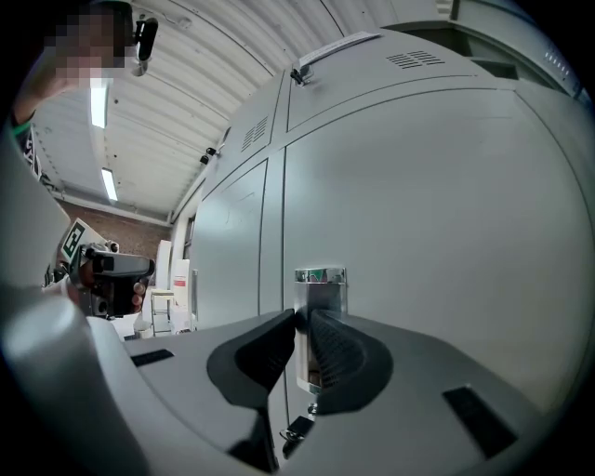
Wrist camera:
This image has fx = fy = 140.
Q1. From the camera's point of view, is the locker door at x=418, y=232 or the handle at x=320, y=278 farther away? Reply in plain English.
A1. The handle sits farther back.

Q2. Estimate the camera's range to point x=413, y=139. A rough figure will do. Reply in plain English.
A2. About 0.07 m from the camera.

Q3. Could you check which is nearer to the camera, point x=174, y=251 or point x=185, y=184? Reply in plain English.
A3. It looks like point x=185, y=184 is nearer.

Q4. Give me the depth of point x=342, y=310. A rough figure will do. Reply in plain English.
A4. I'd estimate 0.09 m.

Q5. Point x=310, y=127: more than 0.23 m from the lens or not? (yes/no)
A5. no

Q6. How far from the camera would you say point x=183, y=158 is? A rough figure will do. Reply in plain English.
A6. Point x=183, y=158 sits about 1.65 m away.

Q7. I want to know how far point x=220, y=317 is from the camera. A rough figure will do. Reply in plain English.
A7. Point x=220, y=317 sits about 0.17 m away.

